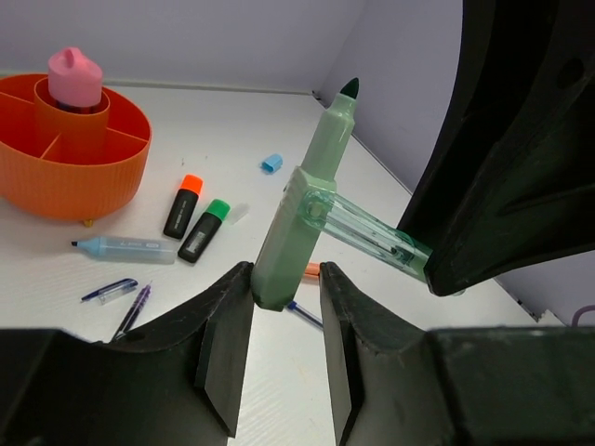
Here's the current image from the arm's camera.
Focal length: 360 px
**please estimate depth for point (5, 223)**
Roughly 35.2 centimeters from the viewpoint.

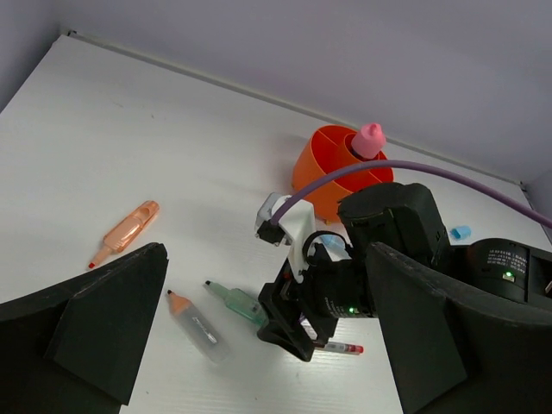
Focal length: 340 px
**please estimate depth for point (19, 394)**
Roughly 7.0 centimeters from the viewpoint.

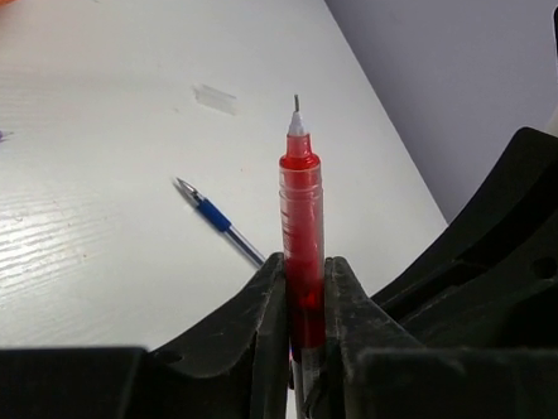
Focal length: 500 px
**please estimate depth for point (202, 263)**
Roughly 36.5 centimeters from the viewpoint.

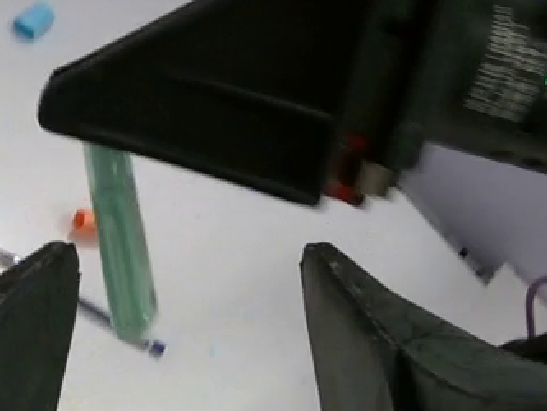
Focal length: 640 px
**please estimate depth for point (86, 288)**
Roughly 45.6 centimeters from the viewpoint.

